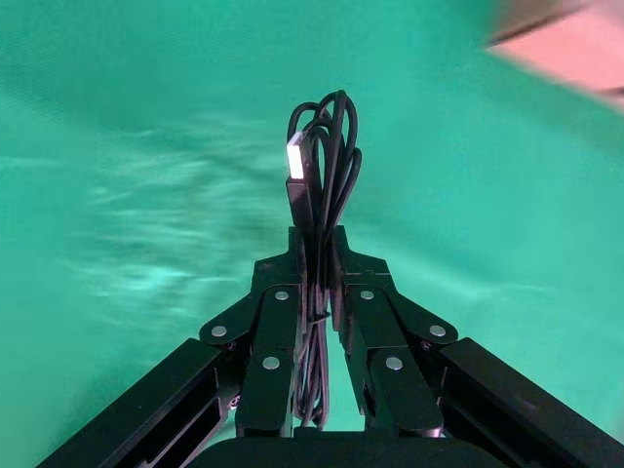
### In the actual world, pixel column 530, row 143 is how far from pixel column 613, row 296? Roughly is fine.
0.15 m

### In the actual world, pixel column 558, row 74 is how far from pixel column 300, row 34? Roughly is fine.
0.17 m

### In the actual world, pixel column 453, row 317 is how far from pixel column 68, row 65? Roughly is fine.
0.26 m

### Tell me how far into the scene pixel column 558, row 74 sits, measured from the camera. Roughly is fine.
0.28 m

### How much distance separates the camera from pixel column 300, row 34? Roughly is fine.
0.22 m

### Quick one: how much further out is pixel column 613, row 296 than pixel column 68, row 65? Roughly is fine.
0.15 m

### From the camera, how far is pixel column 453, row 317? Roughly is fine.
0.28 m

